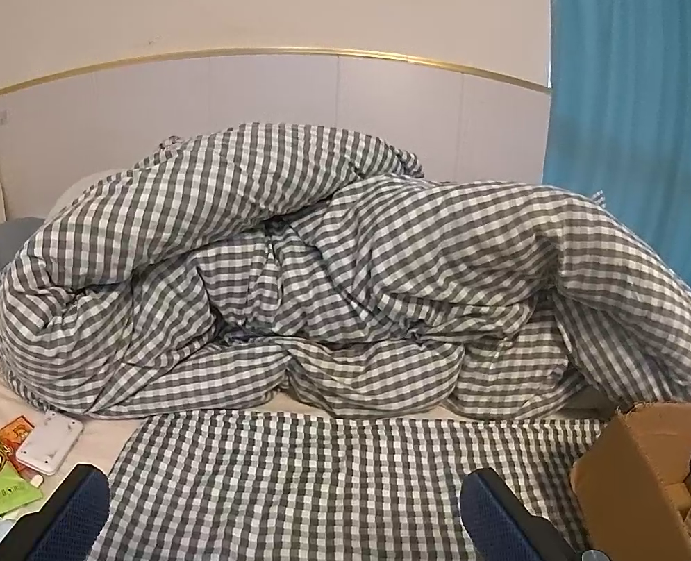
Input: Find the distance between point (592, 526) and the camera.
Output: 14.0 in.
Input: distance camera point (157, 268)
Output: 20.4 in.
Input: Which has more distance from the camera: point (312, 291) or point (620, 434)?
Output: Point (312, 291).
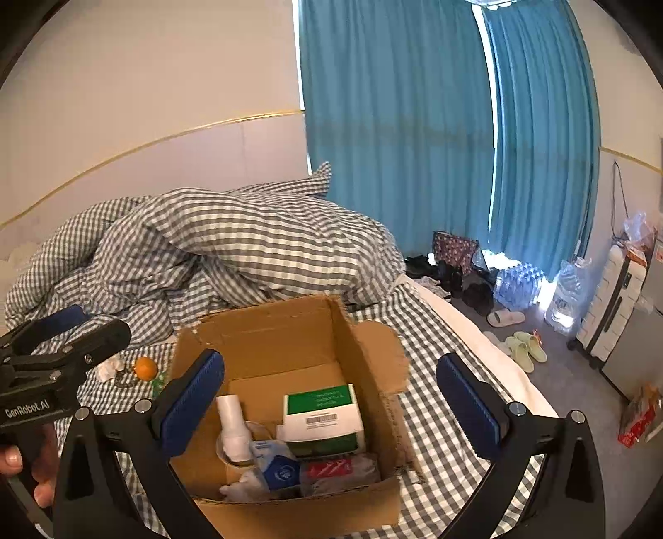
Input: Find the distance between point (461, 341) and the camera.
Output: 17.1 in.
Input: distance camera point (449, 287)
Output: 62.9 in.
Input: Which has more distance from the camera: point (211, 204) or point (292, 136)?
Output: Point (292, 136).
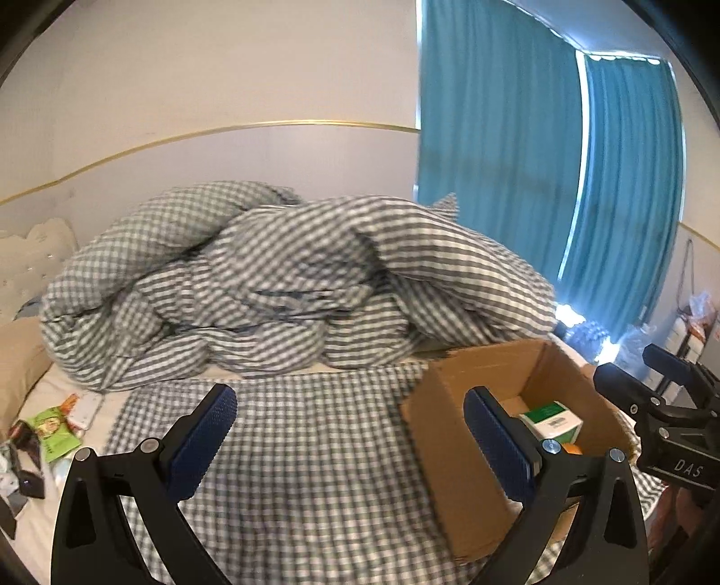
Input: Find the distance between point (155, 321) and the camera.
Output: 19.0 in.
Input: distance camera point (373, 366)
Output: 22.1 in.
Input: Which has more distance from the camera: point (393, 197) or point (261, 198)?
Output: Point (261, 198).
